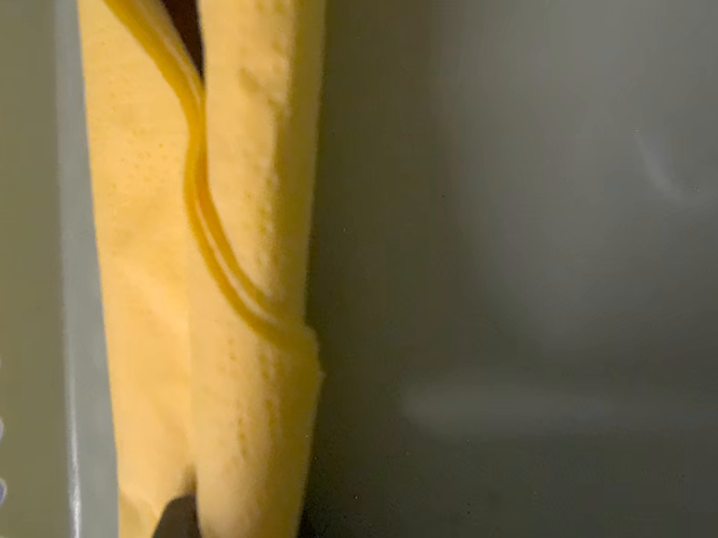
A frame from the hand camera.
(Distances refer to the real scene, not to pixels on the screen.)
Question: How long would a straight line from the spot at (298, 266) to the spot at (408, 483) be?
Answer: about 1.3 in

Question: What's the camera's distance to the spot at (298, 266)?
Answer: about 2.6 in

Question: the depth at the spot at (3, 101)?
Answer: about 4.3 in

